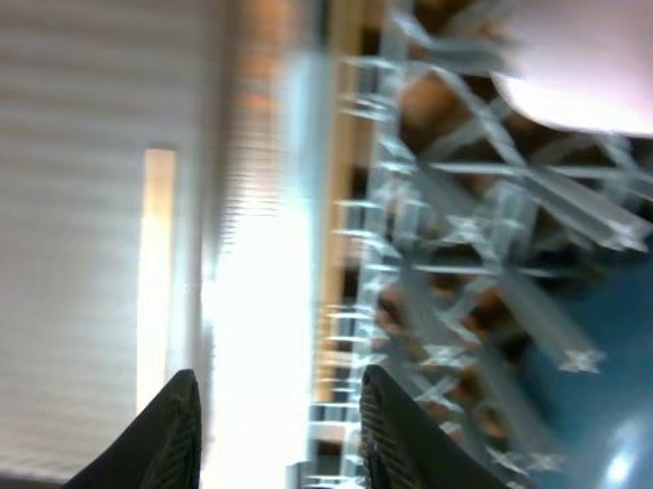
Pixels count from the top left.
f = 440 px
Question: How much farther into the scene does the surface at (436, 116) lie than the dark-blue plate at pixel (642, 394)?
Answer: Looks like 3 centimeters.

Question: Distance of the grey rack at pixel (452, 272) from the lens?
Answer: 24 centimeters.

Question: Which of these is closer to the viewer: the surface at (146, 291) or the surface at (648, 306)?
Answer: the surface at (648, 306)

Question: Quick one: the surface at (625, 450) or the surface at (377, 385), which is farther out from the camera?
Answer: The surface at (625, 450) is further away.

